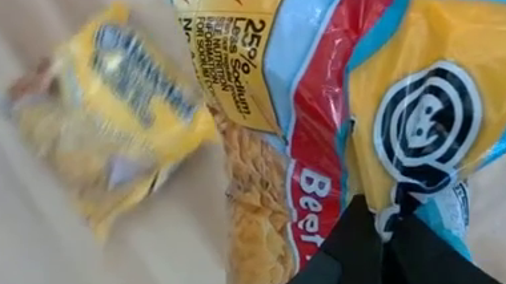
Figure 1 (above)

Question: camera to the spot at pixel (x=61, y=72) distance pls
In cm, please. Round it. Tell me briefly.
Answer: Approximately 33 cm.

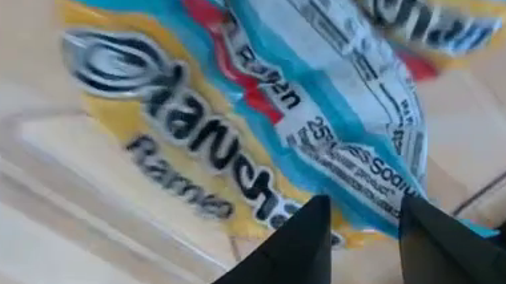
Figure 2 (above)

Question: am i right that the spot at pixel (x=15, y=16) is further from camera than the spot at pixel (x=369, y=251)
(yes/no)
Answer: No.

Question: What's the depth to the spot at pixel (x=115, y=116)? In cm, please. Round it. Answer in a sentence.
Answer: It's roughly 22 cm from the lens.

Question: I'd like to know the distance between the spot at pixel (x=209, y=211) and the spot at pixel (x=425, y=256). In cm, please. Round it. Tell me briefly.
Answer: Around 18 cm.

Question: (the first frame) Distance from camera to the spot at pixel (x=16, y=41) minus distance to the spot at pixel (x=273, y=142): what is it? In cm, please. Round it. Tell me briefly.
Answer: Around 26 cm, I think.

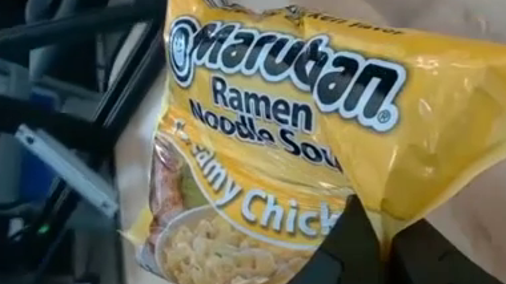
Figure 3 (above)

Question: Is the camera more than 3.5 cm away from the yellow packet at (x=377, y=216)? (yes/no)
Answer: Yes.

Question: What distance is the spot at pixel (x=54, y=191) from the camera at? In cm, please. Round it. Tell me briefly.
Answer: Roughly 69 cm.

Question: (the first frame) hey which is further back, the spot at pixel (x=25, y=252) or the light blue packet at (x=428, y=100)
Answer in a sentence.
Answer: The spot at pixel (x=25, y=252) lies farther out.

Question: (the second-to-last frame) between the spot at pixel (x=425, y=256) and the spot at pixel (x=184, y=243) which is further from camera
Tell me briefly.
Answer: The spot at pixel (x=184, y=243).

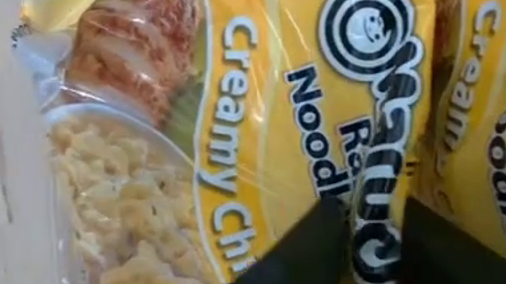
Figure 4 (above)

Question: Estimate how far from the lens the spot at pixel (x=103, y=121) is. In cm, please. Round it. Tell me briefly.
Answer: Roughly 11 cm.

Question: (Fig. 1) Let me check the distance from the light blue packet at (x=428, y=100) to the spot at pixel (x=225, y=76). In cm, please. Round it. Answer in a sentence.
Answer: The distance is about 5 cm.

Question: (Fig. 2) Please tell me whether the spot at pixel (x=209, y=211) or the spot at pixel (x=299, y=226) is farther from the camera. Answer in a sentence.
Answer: The spot at pixel (x=209, y=211) is deeper.

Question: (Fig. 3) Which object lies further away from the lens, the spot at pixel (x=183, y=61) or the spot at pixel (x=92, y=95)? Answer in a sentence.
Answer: The spot at pixel (x=92, y=95) is further away.

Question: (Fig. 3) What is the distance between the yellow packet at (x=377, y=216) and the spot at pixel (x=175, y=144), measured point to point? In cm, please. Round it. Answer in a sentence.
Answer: I'd say 8 cm.

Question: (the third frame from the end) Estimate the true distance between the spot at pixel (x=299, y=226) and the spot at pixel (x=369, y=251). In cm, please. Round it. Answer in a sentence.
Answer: I get 20 cm.

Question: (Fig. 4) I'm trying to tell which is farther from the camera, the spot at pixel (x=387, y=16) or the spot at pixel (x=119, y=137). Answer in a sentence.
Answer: That would be the spot at pixel (x=119, y=137).

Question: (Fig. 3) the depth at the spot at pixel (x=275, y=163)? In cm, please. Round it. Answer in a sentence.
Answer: The camera is 12 cm from the spot at pixel (x=275, y=163).

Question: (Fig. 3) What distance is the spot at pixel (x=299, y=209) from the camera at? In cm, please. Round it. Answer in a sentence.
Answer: The depth is 12 cm.

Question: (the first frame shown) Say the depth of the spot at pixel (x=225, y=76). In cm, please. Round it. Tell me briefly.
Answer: About 11 cm.

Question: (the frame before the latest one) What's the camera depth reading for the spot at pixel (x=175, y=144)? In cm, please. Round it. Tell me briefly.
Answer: Depth: 15 cm.

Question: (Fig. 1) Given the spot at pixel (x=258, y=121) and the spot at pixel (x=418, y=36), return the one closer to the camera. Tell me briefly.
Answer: the spot at pixel (x=418, y=36)

